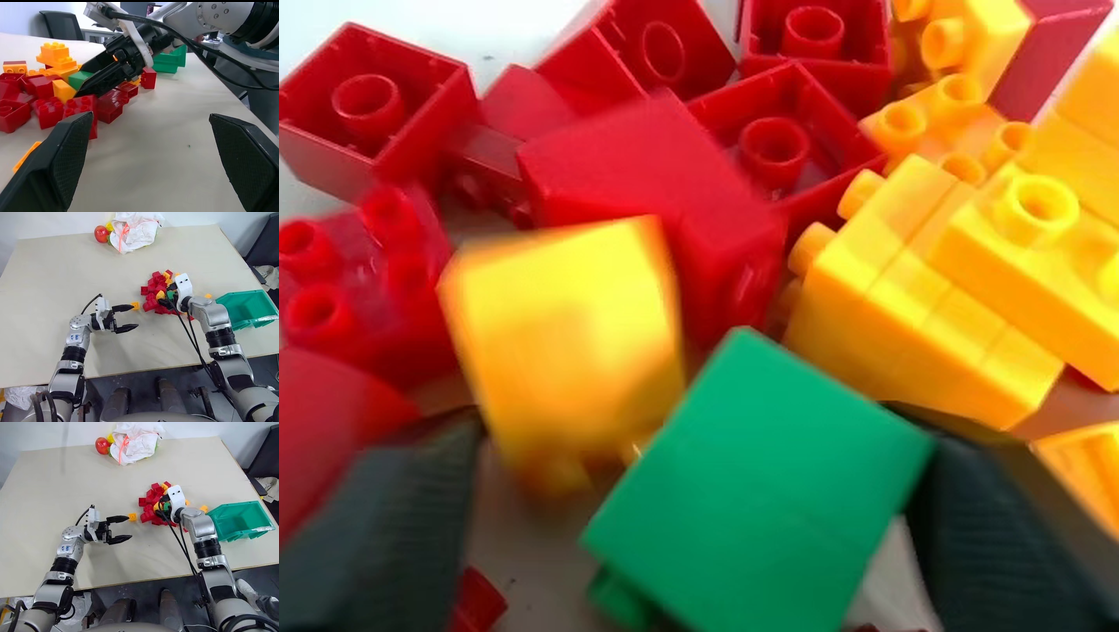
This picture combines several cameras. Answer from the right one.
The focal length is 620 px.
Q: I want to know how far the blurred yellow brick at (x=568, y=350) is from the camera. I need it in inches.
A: 3.5
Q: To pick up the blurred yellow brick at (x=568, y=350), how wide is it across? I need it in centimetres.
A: 3.2
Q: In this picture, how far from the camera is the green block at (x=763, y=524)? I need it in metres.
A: 0.080
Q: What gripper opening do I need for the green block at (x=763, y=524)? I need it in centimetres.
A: 3.2
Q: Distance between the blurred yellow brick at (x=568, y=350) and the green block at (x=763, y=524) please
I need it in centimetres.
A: 3.6
